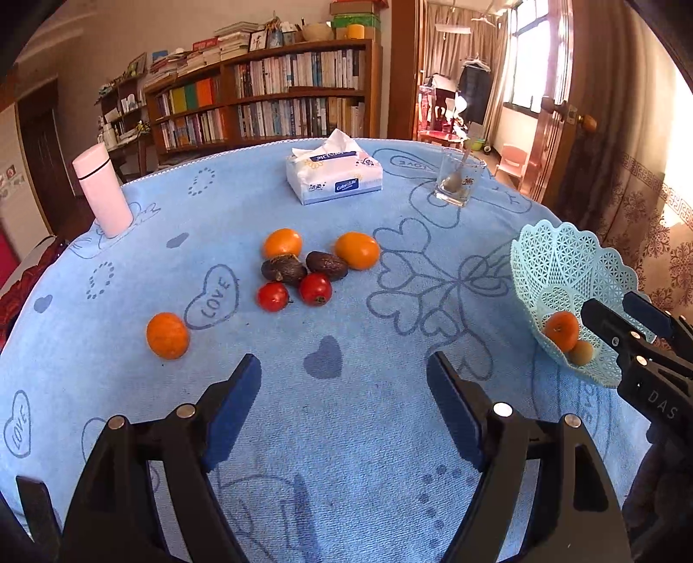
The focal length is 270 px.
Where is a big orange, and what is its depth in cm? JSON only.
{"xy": [285, 241], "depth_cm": 25.4}
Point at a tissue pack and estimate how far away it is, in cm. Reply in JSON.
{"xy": [333, 170], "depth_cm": 33.7}
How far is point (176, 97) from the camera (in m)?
1.204
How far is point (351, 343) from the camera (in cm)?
21.1
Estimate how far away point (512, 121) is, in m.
2.729
